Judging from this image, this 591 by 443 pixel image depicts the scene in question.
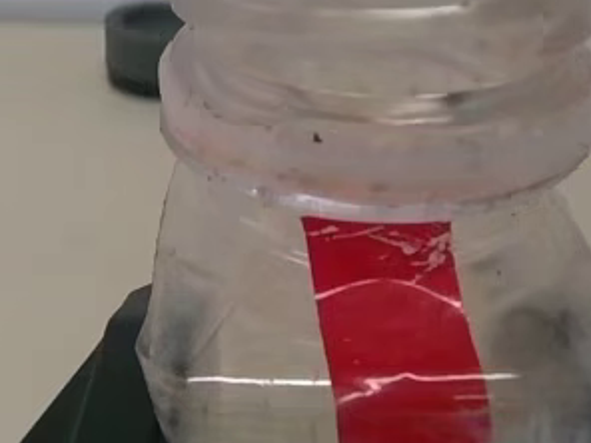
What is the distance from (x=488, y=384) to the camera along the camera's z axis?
6.1cm

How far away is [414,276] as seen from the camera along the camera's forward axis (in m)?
0.068

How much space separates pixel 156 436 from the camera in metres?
0.065

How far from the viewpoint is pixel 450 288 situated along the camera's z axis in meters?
0.068

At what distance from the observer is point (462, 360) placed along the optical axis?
0.062 metres

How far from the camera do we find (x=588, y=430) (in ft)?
0.208

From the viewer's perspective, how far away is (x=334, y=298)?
67 mm

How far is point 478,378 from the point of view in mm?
61

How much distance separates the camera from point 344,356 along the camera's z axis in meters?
0.063
